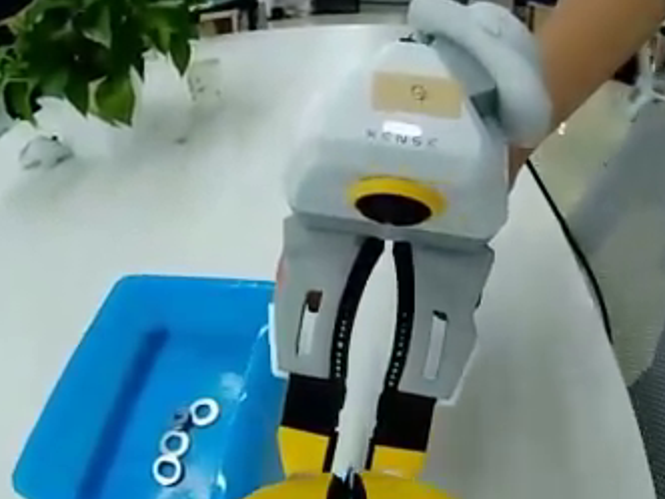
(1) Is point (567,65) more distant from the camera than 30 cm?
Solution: No
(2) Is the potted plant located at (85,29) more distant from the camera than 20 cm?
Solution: Yes
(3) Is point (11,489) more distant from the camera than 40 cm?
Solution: No
